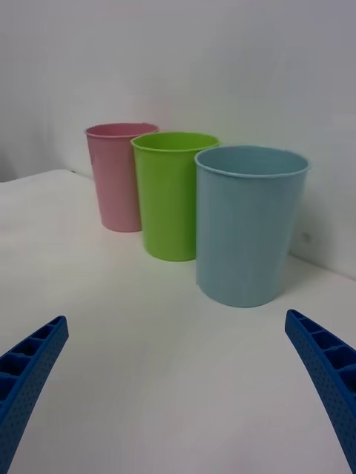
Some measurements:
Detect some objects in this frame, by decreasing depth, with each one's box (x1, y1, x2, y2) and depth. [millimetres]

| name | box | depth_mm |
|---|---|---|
| pink cup | [85, 123, 159, 232] | 585 |
| green cup | [131, 132, 219, 261] | 480 |
| light blue cup | [195, 146, 309, 307] | 368 |

